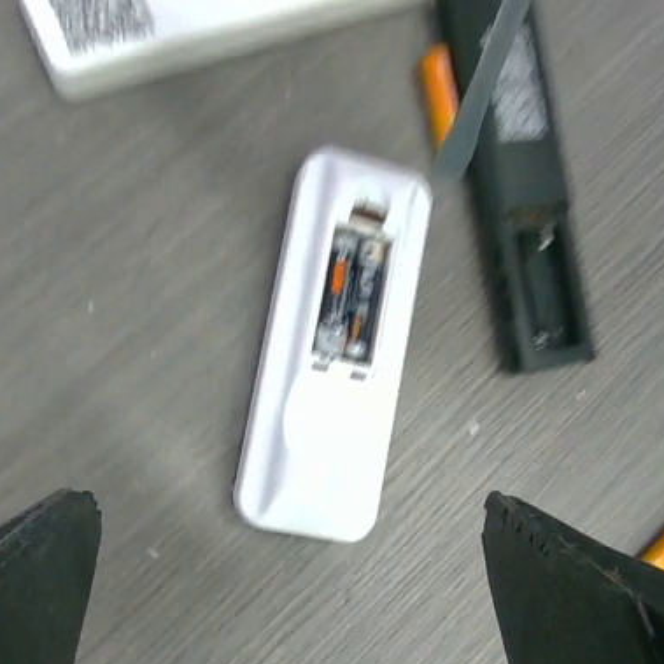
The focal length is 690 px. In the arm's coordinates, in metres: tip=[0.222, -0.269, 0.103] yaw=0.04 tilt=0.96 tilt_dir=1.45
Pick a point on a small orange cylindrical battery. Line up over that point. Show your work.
Small orange cylindrical battery: pixel (442, 104)
Going straight down, the gripper lands at: (237, 494)
Offset right in the picture: about 0.075 m
Offset up in the picture: about 0.144 m
Picture right, in the arm's axes = (cos(yaw), sin(yaw)) = (cos(0.04), sin(0.04)) = (0.999, 0.040)
Picture up, in the arm's axes = (-sin(yaw), cos(yaw)) = (-0.040, 0.999)
Move = offset right * picture right + offset up * picture up = 0.075 * (0.999, 0.040) + 0.144 * (-0.040, 0.999) = (0.069, 0.147) m
Target = tip + move = (0.222, -0.269) + (0.069, 0.147) = (0.291, -0.122) m
Length of the move = sqrt(0.069^2 + 0.147^2) = 0.162 m
Lined up before the move (within 0.02 m)? 0.162 >= 0.02, so no
